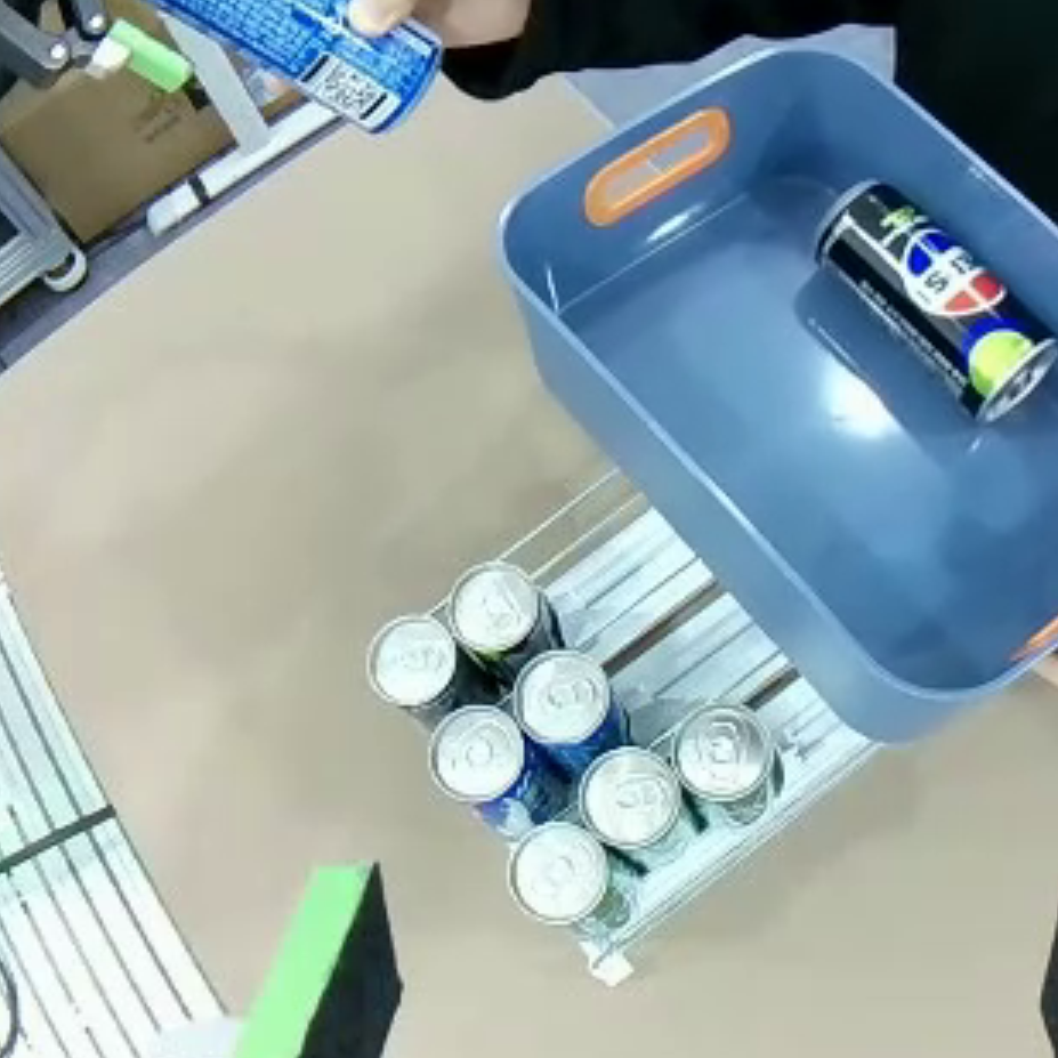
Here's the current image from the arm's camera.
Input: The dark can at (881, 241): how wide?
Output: 4.9 centimetres
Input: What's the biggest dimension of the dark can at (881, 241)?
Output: 12.2 centimetres
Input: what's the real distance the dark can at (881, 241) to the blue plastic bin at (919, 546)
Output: 13.6 centimetres
